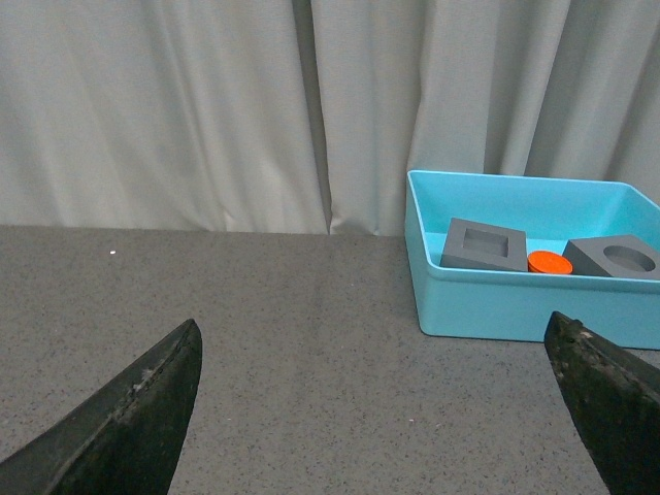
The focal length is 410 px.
Checking: how far is the spot at (35, 212) from my camera right now (centimetres)? The depth is 64.0 centimetres.
For this image, determine the depth of the spot at (338, 234). I need it in centimetres. Looks like 64.4 centimetres.
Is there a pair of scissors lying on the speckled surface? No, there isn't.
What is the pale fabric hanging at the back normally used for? Covering a window or screening off a space
farther from camera: the spot at (550, 97) or the point seen at (537, 299)? Looks like the spot at (550, 97).
Work out how far the spot at (516, 343) is from the camera's viewpoint. I need it in centimetres. 46.0 centimetres or so.
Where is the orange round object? It is in the blue bin, between two dark grey blocks.
